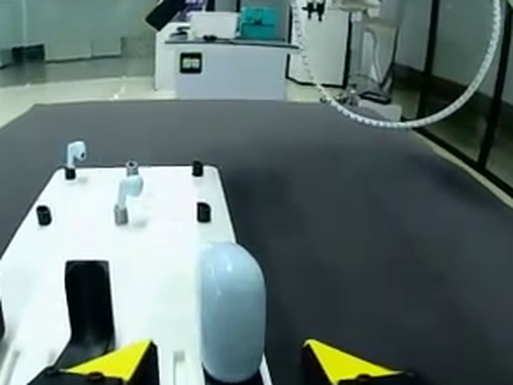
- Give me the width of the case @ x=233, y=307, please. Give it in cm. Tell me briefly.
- To grasp the case @ x=233, y=307, the gripper must open about 2.1 cm.
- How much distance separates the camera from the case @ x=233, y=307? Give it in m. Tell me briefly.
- The distance between the lens and the case @ x=233, y=307 is 0.110 m.
